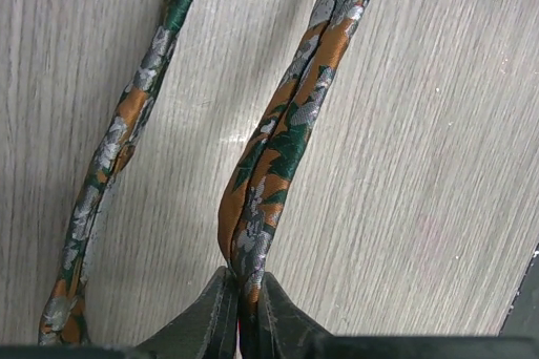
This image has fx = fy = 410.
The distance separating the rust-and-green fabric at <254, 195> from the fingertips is 1.7 in.
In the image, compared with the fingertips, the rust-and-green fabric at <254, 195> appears higher.
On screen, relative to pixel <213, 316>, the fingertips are higher.
